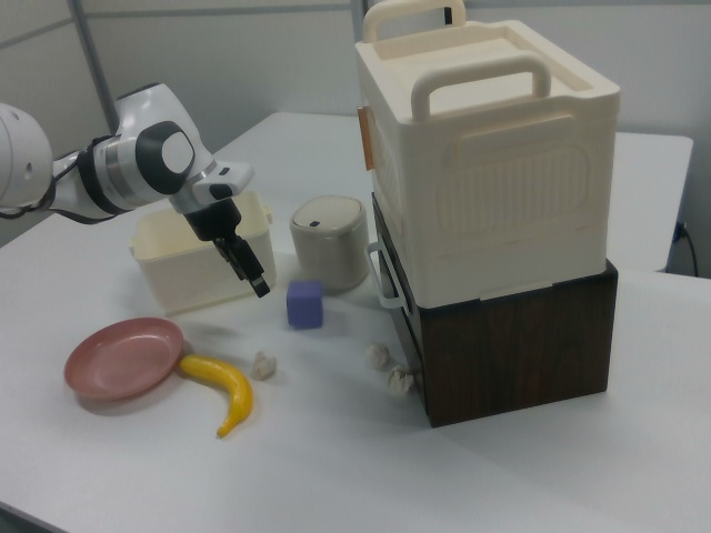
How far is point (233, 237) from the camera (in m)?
1.01
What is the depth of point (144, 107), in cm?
89.0
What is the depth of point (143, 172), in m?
0.84
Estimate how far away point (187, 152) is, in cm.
90.0
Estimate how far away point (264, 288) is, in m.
1.04
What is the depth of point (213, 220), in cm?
99.1
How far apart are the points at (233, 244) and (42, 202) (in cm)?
27.4
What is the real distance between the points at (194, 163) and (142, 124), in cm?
10.1
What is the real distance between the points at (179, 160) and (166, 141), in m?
0.03
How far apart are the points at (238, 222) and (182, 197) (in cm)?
9.5
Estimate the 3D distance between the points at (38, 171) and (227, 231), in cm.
36.5
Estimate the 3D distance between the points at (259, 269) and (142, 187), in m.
0.22
